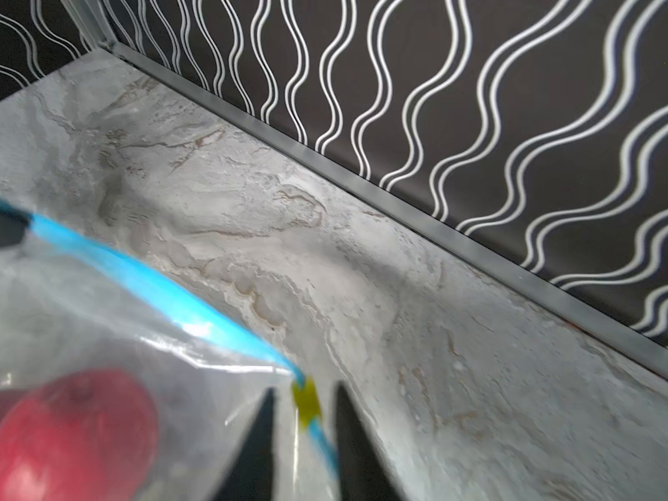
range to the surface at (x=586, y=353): 20.9 centimetres
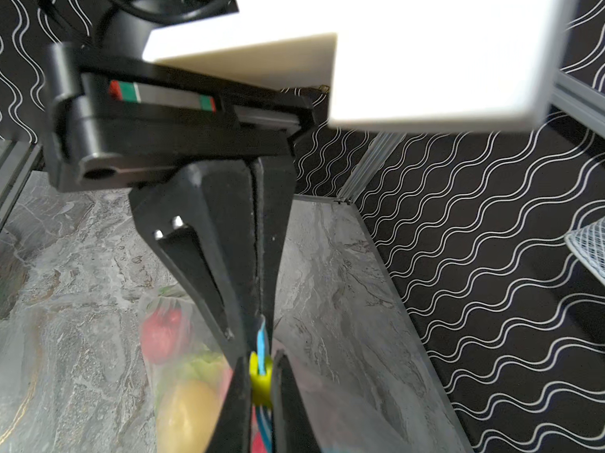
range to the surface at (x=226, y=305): 9.7 centimetres
